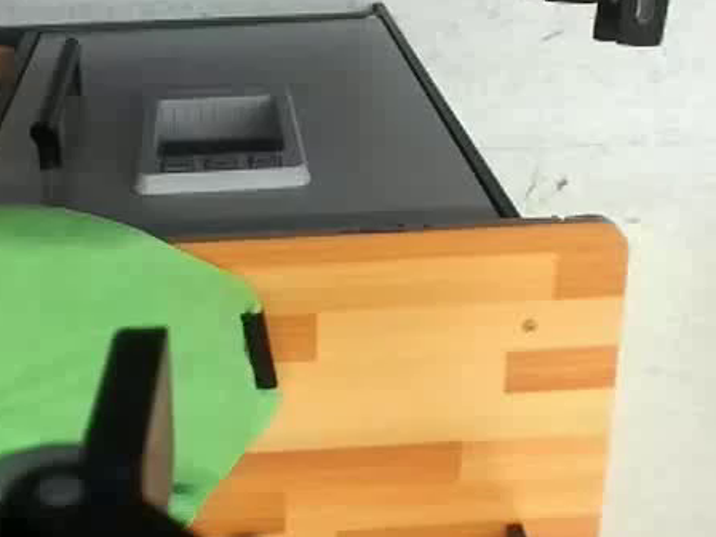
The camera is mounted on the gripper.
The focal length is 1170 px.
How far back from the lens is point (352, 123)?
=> Depth: 79.4 cm.
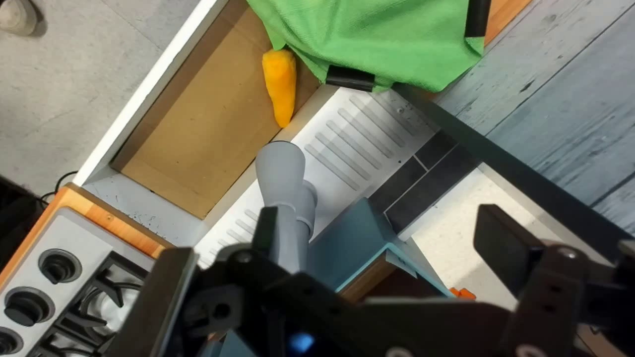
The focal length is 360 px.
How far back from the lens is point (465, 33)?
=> Depth: 36.6 cm.
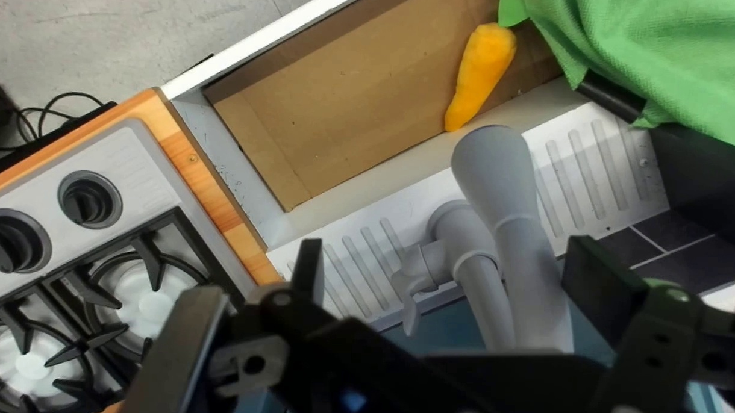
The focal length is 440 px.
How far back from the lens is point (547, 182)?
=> Depth: 36.4 cm.
